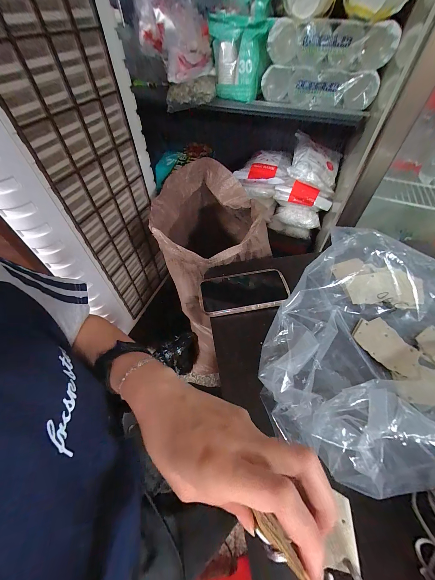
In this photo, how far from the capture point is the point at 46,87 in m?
0.385

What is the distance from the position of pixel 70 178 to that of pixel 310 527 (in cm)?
61.3

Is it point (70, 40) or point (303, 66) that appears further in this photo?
point (303, 66)

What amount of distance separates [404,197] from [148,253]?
2.737ft

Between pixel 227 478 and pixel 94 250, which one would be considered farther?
pixel 94 250

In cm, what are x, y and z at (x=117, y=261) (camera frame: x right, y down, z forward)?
(-29.8, -8.3, 66.1)

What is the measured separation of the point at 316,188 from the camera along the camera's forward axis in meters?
0.720

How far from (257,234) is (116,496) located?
0.458 m

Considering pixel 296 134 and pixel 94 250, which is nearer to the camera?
pixel 94 250

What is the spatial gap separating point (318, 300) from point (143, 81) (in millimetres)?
844

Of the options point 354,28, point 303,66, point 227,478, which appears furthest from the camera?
point 303,66

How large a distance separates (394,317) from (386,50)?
609 mm

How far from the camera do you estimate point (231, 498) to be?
12.3 cm

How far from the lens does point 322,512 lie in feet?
0.407

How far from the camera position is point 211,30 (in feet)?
1.883

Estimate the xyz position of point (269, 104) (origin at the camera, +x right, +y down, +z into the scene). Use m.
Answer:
(0.144, -0.516, 0.617)

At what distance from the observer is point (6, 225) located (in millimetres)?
426

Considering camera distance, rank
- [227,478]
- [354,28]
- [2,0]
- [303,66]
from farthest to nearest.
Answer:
1. [303,66]
2. [354,28]
3. [2,0]
4. [227,478]

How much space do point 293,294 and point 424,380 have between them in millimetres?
205

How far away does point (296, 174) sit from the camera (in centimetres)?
72.0

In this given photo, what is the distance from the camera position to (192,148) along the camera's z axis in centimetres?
90.9

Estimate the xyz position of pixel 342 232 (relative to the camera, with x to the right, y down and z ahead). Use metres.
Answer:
(0.243, -0.113, 0.430)

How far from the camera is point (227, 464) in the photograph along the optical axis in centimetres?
13.1
